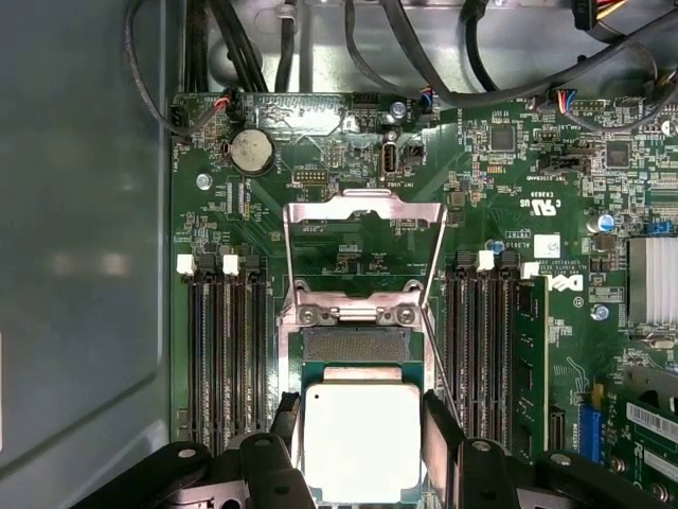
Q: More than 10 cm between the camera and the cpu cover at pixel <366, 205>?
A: yep
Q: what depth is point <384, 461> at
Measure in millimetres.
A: 146 mm
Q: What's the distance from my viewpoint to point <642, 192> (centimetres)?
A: 20.7 cm
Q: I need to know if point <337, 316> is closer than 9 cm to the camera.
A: nope
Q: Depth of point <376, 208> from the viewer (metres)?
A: 0.154 m
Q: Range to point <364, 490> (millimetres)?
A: 146 mm
